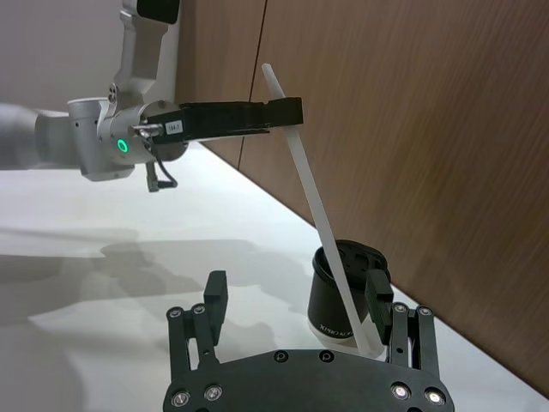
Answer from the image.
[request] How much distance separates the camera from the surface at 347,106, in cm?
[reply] 54.2 centimeters.
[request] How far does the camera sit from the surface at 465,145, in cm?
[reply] 41.8 centimeters.
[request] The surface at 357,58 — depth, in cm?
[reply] 51.4 centimeters.
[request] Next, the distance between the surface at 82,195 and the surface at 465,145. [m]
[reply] 0.603 meters.
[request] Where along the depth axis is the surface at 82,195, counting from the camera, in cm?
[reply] 58.8 centimeters.
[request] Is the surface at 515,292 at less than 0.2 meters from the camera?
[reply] No.
